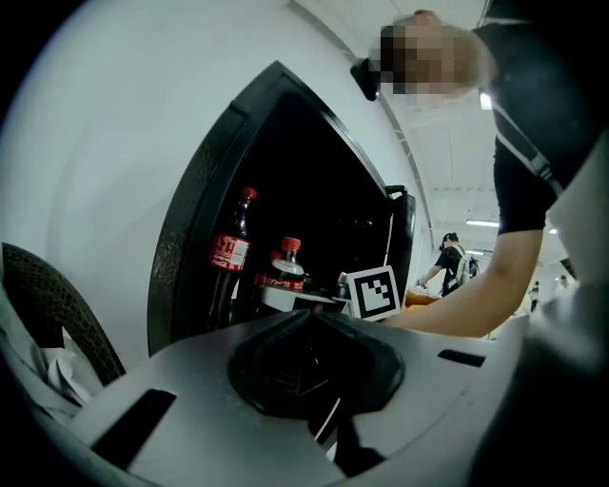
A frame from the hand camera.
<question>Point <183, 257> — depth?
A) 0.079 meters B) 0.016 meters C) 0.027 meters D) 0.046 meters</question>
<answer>A</answer>
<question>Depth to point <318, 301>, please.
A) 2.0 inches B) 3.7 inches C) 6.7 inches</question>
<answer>C</answer>
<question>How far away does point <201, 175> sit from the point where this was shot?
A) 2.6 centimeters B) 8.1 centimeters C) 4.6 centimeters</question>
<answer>B</answer>
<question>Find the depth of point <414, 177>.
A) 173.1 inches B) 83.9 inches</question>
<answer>B</answer>
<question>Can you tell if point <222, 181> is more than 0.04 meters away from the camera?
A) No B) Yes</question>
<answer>B</answer>
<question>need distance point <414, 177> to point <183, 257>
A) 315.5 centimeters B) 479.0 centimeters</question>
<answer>A</answer>
